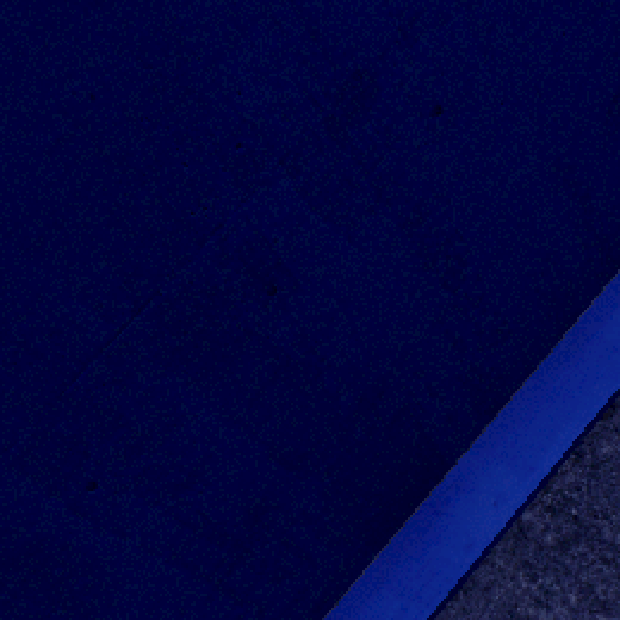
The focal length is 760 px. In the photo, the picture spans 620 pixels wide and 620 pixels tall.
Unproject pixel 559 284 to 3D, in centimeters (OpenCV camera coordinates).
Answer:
(132, -12, 395)

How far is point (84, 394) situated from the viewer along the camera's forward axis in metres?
2.91

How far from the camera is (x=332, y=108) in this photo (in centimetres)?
310

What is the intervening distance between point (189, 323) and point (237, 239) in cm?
37

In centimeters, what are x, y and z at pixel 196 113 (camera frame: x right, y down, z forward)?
(-38, -66, 286)

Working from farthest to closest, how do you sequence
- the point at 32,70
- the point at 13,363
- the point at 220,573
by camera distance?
the point at 220,573, the point at 13,363, the point at 32,70

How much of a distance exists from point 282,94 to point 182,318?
0.91 meters

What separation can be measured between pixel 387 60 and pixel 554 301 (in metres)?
1.56

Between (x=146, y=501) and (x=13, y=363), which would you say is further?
(x=146, y=501)

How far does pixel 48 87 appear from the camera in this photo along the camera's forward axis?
263cm

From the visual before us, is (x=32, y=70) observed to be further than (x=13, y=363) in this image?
No

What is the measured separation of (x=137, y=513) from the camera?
3118 millimetres

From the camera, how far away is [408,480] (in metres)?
3.79

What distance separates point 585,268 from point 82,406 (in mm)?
2623

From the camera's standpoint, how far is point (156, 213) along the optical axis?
113 inches

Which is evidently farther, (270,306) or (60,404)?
(270,306)

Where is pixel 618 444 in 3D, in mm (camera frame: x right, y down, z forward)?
(1481, 647, 3453)

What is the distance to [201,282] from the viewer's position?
3.01 m

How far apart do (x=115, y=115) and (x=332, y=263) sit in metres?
1.01

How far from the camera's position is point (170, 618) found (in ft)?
10.9

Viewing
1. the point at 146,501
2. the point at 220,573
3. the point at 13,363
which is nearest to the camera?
the point at 13,363

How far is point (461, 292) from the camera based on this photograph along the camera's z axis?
364cm

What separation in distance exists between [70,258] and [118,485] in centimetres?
91
